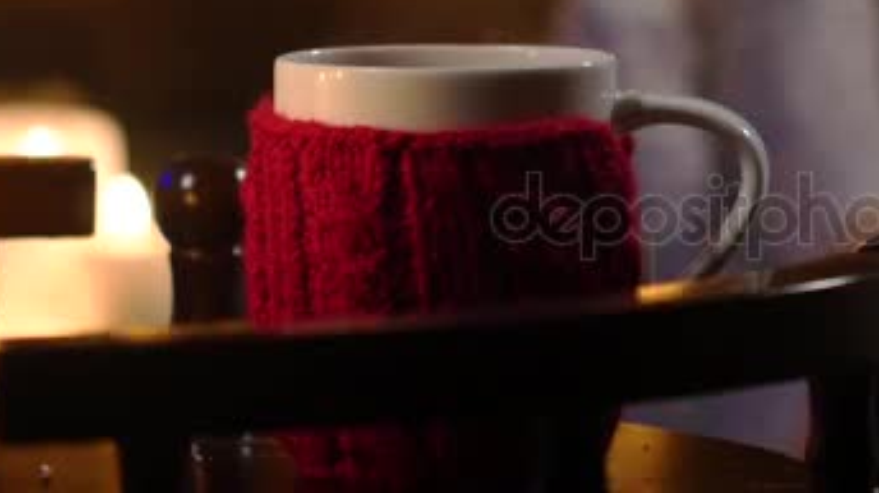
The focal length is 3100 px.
1 m — is the white ceramic mug closer than that to the camera? yes
How far is the mug rim seen at 445,52 to the white ceramic mug seen at 504,100 in m? Number only. 0.045
Which one is more in the foreground, the spot at 159,364 or the mug rim? spot at 159,364
Judge whether the spot at 315,72 lies more than 0.6 m away from the camera. yes
what depth is the spot at 772,328 at
[m] Number only. 0.685
How far is the spot at 159,364 from the spot at 772,328 in m? Number only. 0.133
Does the spot at 359,231 sit beyond the 0.39 m mark from the camera? yes
